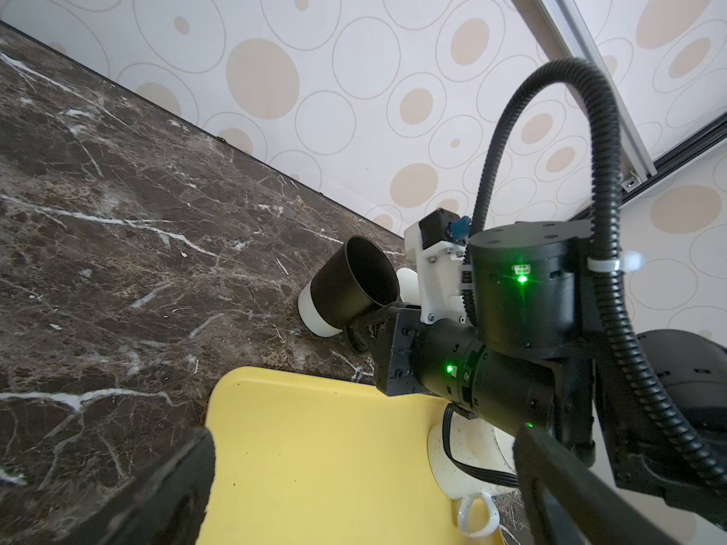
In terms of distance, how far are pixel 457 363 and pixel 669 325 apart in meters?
0.689

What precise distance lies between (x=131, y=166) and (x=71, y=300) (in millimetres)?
169

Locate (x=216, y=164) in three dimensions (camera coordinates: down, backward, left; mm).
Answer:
(-146, -441, 212)

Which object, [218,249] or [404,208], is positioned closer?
[218,249]

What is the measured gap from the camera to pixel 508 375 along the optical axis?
185mm

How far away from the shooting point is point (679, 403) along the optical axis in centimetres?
13.7

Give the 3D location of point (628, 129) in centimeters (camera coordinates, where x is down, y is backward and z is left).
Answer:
(-25.5, -57.9, -50.5)

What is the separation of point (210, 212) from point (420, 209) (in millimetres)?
463

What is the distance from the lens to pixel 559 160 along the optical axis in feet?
2.143

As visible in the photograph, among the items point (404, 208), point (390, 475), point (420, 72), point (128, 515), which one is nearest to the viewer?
point (128, 515)

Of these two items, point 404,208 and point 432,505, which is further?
point 404,208

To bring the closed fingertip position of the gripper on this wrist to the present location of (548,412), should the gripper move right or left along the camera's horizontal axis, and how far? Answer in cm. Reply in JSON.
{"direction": "right", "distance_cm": 10.1}

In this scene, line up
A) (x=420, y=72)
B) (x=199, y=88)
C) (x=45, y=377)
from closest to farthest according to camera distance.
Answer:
(x=45, y=377)
(x=199, y=88)
(x=420, y=72)

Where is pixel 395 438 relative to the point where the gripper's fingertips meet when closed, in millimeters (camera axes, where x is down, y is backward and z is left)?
(142, -285, -40)

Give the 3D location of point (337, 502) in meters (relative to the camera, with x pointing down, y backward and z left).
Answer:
(0.208, -0.294, 0.025)

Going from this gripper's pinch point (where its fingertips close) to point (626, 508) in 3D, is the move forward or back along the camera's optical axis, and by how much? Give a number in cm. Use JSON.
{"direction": "back", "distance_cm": 3.2}

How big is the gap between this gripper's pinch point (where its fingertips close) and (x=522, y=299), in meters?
0.113

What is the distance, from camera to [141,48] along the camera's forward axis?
409mm

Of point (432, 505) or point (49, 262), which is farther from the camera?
point (432, 505)

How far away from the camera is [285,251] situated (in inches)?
17.14

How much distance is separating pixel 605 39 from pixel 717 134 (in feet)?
1.210

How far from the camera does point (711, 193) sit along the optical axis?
620mm

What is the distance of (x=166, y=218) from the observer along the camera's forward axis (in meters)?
0.344

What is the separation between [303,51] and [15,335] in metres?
0.441

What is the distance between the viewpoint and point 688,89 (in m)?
0.565

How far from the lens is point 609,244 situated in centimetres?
13.7

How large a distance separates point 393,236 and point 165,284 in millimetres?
467
